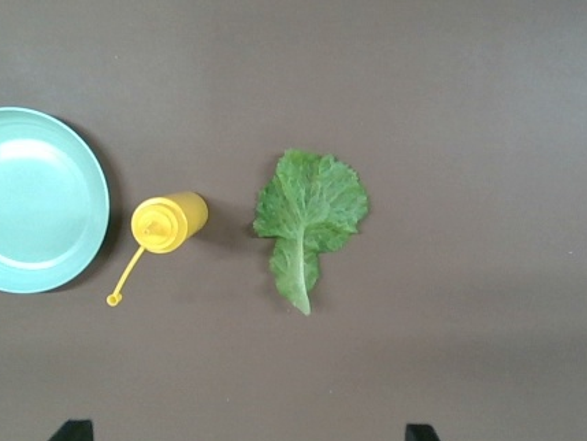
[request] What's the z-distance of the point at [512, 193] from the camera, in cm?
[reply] 58.8
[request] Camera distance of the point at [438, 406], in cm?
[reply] 61.5
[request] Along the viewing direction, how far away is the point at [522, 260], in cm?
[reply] 59.6
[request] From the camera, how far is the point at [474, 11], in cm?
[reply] 56.6
